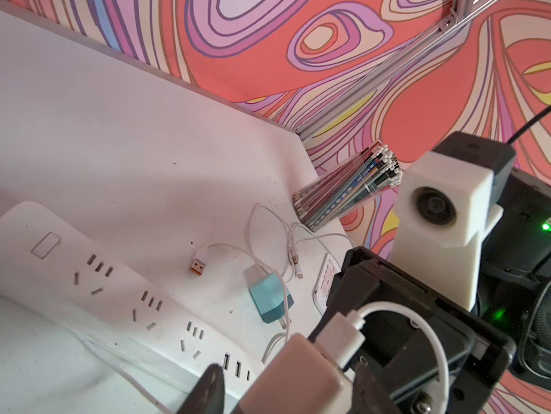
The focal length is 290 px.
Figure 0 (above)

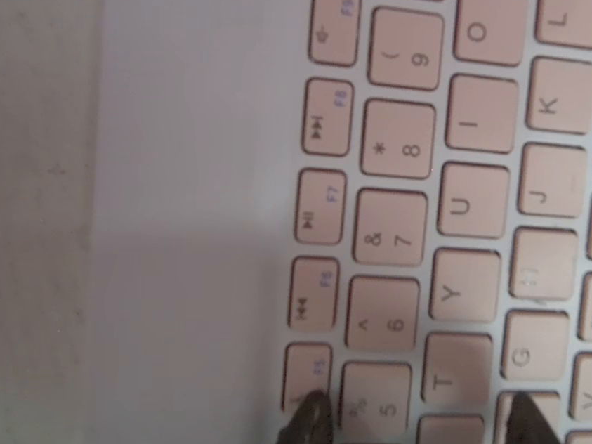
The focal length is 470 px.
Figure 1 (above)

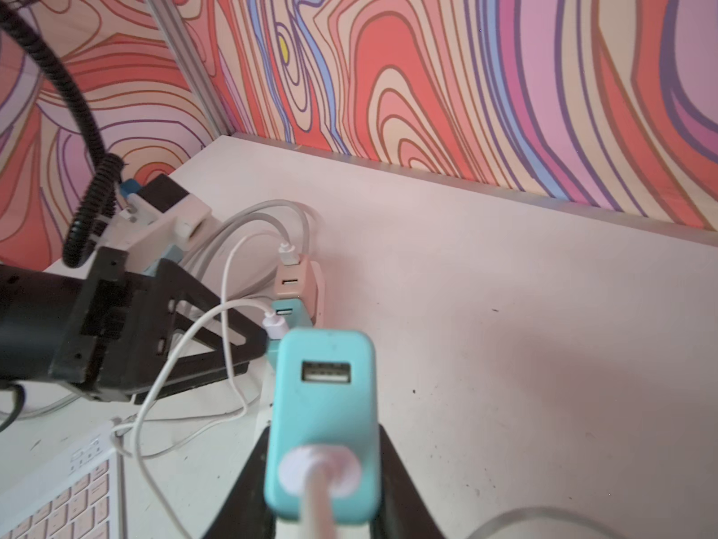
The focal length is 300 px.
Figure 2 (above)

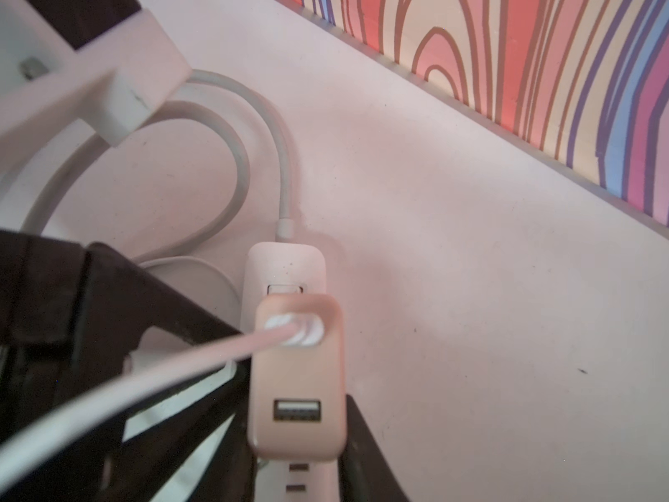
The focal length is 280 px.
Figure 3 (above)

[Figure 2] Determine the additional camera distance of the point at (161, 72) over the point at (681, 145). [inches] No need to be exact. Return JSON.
{"result_in": 11}
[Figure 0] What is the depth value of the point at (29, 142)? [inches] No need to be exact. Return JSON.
{"result_in": 9}
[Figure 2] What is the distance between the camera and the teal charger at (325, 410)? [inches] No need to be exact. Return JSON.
{"result_in": 3}
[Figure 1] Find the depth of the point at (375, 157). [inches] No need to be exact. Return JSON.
{"result_in": 3}
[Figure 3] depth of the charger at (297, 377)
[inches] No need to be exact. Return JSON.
{"result_in": 3}
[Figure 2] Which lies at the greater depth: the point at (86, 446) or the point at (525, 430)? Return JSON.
{"result": "point at (86, 446)"}
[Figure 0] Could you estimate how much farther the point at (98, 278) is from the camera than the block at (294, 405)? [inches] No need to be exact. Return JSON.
{"result_in": 3}
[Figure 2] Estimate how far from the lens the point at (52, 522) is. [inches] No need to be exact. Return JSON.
{"result_in": 8}
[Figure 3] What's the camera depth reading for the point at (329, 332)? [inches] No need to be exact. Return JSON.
{"result_in": 3}
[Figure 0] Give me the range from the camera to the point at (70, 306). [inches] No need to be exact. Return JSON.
{"result_in": 7}
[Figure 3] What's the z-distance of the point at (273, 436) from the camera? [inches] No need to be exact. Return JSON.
{"result_in": 3}
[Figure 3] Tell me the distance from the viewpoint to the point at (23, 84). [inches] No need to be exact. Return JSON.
{"result_in": 2}
